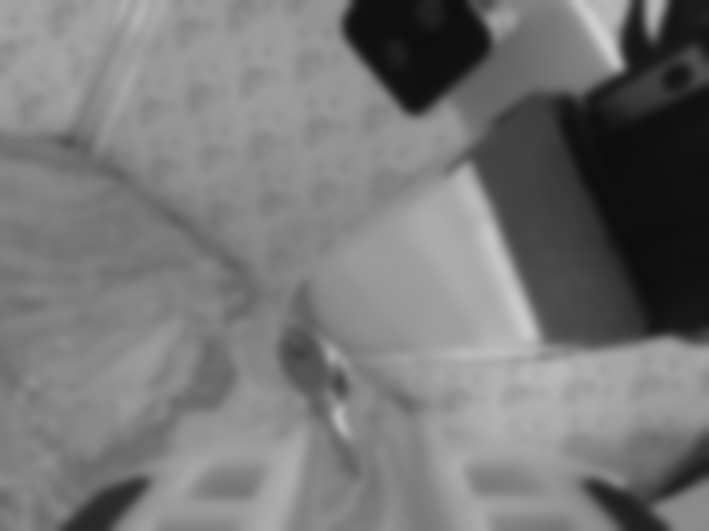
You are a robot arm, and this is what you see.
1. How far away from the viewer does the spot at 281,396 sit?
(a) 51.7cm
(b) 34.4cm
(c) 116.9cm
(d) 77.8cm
a
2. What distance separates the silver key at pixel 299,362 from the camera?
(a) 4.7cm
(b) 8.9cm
b
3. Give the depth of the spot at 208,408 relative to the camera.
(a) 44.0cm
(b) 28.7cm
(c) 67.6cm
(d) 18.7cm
a
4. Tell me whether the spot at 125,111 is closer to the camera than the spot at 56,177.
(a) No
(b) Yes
a
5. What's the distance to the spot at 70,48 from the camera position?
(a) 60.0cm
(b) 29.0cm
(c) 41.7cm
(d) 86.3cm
a
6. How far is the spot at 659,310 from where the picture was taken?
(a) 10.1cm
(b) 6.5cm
a
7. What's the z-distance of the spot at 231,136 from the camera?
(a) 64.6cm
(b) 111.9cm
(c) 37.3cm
a
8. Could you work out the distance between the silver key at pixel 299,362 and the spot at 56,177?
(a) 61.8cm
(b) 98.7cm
a
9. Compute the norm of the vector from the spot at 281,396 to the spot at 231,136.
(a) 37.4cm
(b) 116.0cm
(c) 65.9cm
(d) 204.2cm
a
